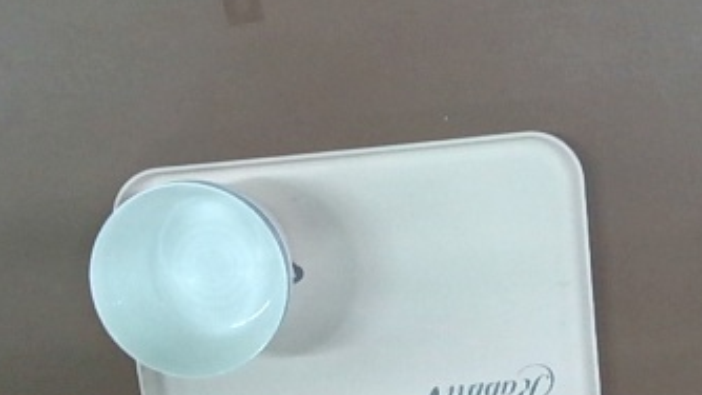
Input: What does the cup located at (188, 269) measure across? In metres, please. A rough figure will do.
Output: 0.12 m.
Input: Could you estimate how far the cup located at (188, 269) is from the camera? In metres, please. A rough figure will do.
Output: 0.53 m.
